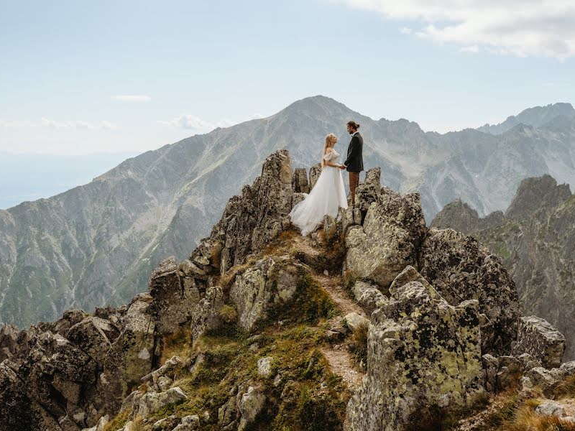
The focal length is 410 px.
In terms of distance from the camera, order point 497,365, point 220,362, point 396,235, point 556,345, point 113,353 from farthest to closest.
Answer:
point 113,353, point 396,235, point 220,362, point 556,345, point 497,365

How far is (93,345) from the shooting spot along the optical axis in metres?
32.7

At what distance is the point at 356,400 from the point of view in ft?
37.3

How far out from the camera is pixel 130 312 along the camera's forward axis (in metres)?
29.4

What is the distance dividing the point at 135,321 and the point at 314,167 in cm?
2041

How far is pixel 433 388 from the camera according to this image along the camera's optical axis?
10026 mm

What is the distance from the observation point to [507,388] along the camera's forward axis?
10226mm

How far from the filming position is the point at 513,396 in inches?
384

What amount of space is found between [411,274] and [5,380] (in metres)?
34.6

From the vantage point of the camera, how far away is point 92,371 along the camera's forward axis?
3156cm

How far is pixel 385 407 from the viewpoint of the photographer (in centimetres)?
1005

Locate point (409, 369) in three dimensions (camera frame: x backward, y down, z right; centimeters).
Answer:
(-1026, 389, 307)

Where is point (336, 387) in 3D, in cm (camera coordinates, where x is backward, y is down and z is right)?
(-1294, 546, 156)

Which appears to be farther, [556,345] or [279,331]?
[279,331]

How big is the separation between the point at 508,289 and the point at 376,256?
642 cm

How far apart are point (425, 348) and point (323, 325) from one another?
731 cm

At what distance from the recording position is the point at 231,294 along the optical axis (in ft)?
75.4

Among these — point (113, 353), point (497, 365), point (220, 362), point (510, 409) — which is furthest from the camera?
point (113, 353)

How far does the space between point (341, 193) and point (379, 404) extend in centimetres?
2013

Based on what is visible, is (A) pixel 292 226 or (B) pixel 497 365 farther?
(A) pixel 292 226

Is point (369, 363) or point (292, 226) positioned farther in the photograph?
point (292, 226)

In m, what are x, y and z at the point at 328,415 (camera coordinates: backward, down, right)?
(-12.23, 6.00, 1.24)

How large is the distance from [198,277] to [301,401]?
19637 millimetres
